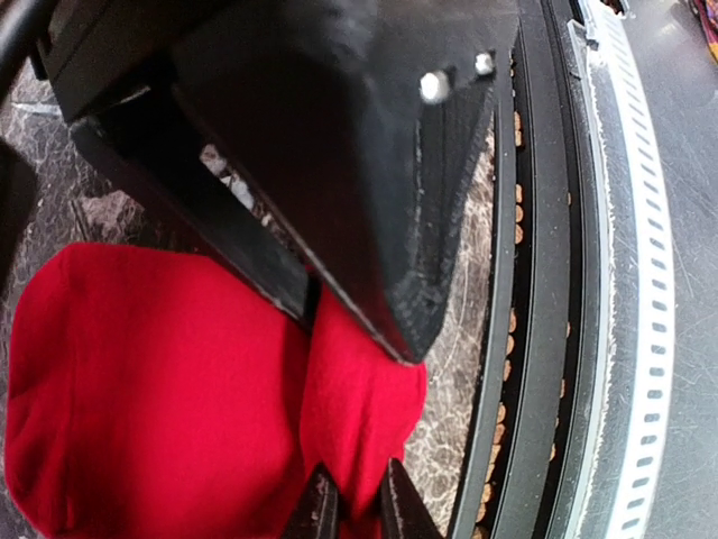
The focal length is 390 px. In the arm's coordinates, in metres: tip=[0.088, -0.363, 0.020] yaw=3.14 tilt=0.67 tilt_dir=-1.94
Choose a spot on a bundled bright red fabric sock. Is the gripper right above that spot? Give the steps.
Bundled bright red fabric sock: at (175, 410)
Going straight down, the gripper lands at: (357, 471)
Offset right in the picture ≈ -0.046 m
Offset up in the picture ≈ 0.016 m
Picture right, in the arm's axes = (cos(yaw), sin(yaw)) = (cos(3.14), sin(3.14)) = (-1.000, 0.002)
Picture up, in the arm's axes = (-sin(yaw), cos(yaw)) = (-0.002, -1.000)
Move = offset right × picture right + offset up × picture up = -0.046 × (-1.000, 0.002) + 0.016 × (-0.002, -1.000) = (0.046, -0.016) m
Target = tip + move = (0.088, -0.363) + (0.046, -0.016) = (0.134, -0.379) m
Length of the move = √(0.046² + (-0.016)²) = 0.049 m
Lined up (within 0.02 m)? 0.049 ≥ 0.02, so no
